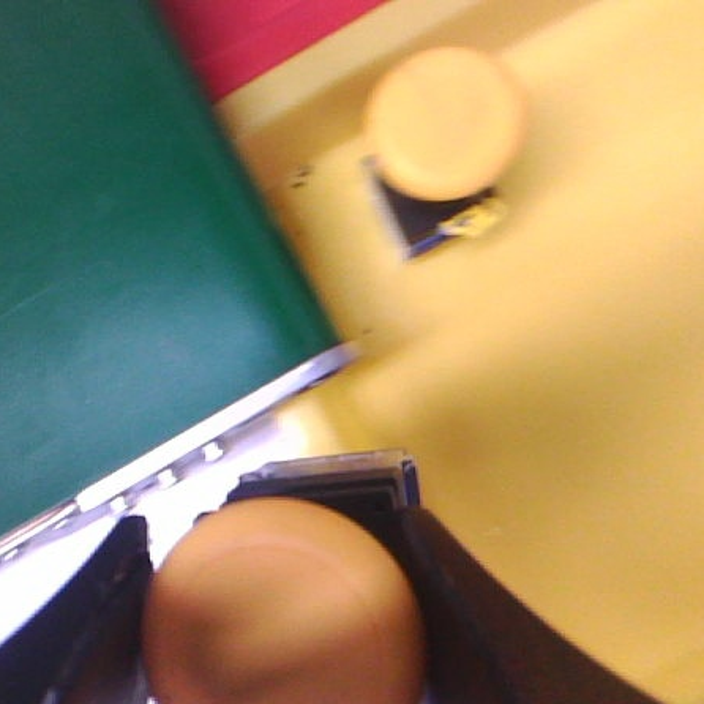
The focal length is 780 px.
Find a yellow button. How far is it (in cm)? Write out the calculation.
Location: (449, 111)
Edges: (365, 123), (524, 123)
Span in the image = 524 - 365 = 159 px
Actual span ≈ 3.9 cm
Distance from the camera = focal length * actual span / span in the image = 780 * 3.9 / 159 = 19.1 cm
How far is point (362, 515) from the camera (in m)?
0.121
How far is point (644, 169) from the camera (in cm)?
26.3
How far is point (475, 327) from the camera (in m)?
0.265
